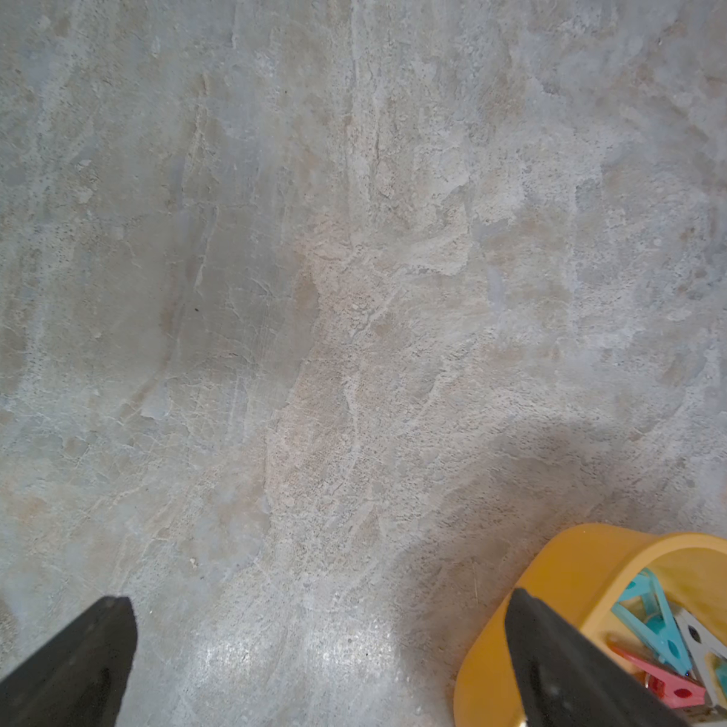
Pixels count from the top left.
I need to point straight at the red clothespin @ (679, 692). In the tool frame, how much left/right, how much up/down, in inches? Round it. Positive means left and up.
-8, -6
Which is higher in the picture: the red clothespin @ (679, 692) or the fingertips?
the fingertips
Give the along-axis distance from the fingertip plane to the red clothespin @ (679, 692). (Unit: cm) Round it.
7
